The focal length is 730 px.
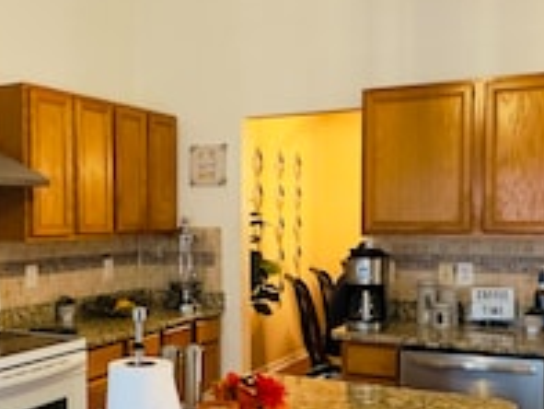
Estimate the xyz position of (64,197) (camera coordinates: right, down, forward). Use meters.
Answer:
(-1.11, -0.03, 3.73)

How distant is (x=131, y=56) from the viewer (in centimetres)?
481

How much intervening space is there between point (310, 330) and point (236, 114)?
2117 millimetres

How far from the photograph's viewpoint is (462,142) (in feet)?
12.4

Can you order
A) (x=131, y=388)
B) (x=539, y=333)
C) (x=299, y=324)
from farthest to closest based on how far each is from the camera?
(x=299, y=324) → (x=539, y=333) → (x=131, y=388)

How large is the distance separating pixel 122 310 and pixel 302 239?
231 centimetres

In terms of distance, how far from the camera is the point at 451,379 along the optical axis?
340cm

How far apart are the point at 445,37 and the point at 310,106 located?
826mm

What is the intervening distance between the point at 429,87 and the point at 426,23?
1.54 ft

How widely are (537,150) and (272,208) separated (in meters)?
2.35

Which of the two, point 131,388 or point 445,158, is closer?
point 131,388

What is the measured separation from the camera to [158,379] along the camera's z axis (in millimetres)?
1540

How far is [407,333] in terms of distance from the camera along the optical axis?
12.2 feet

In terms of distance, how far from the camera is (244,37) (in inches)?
179

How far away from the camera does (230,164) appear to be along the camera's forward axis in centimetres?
458

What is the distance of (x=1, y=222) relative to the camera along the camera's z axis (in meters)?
3.59

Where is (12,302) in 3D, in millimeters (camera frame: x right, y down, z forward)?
(-1418, 536, 3768)

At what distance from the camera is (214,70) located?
465 cm

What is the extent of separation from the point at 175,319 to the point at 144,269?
764mm

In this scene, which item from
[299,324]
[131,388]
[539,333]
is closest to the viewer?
[131,388]

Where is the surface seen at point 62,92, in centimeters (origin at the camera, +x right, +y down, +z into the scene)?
(-112, -58, 378)

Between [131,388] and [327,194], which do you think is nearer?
[131,388]
